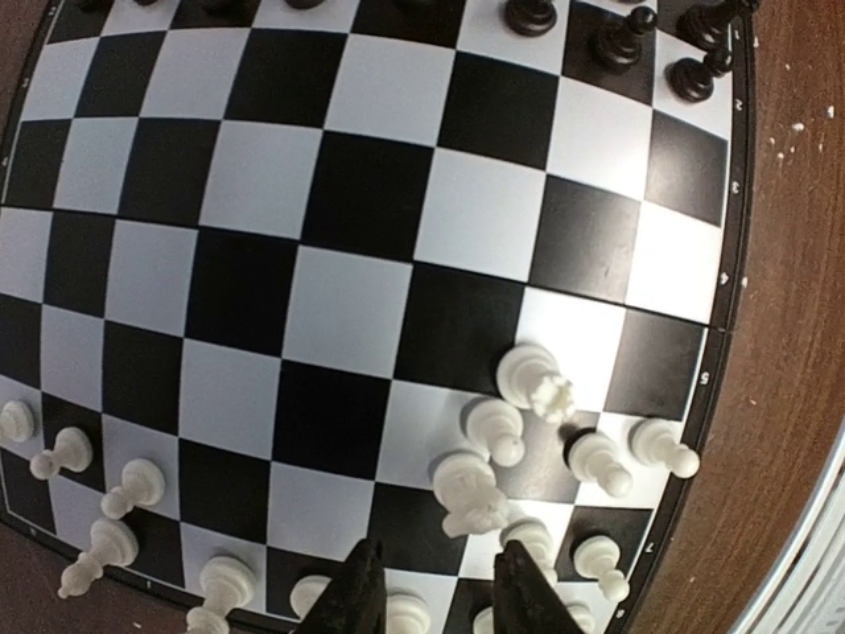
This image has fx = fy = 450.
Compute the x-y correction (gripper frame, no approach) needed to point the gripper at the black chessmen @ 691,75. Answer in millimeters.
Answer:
Right: 78 millimeters and up: 115 millimeters
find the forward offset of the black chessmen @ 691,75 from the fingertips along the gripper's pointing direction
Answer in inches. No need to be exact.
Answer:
Approx. 3 inches
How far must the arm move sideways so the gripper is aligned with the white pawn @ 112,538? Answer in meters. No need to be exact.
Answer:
Left: 0.11 meters
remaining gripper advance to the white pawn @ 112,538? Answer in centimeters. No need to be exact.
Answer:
Approx. 1 centimeter
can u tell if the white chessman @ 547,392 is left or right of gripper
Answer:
Right
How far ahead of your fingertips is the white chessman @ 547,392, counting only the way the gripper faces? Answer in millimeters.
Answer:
Approx. 19 millimeters
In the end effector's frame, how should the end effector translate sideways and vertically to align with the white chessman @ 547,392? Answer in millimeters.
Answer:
Right: 24 millimeters and up: 34 millimeters
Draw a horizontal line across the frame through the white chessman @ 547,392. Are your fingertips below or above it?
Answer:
Below
